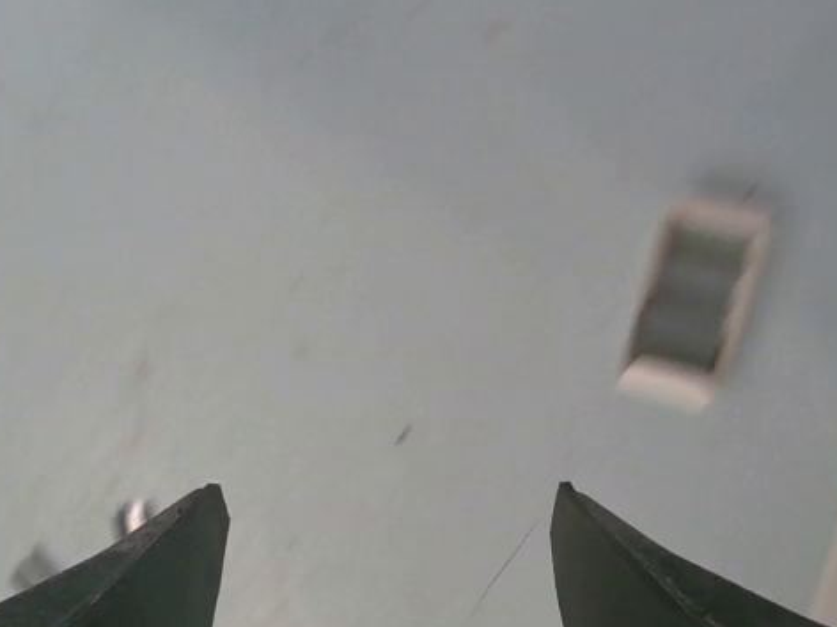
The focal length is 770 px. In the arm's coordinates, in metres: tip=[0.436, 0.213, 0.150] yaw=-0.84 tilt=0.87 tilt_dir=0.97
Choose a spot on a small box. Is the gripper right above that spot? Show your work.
Small box: at (715, 231)
Spot straight below the gripper: (489, 444)
Error right in the image ≈ 0.075 m
Error up in the image ≈ 0.074 m
Image right, in the arm's axes = (cos(yaw), sin(yaw)) = (cos(-0.84), sin(-0.84)) = (0.667, -0.745)
Image up, in the arm's axes = (-sin(yaw), cos(yaw)) = (0.745, 0.667)
Move = error right × image right + error up × image up = 0.075 × (0.667, -0.745) + 0.074 × (0.745, 0.667) = (0.105, -0.007) m
New position = tip + move = (0.436, 0.213) + (0.105, -0.007) = (0.541, 0.206) m
Distance to move = √(0.105² + (-0.007)²) = 0.105 m
Lined up (within 0.02 m)? 0.105 ≥ 0.02, so no
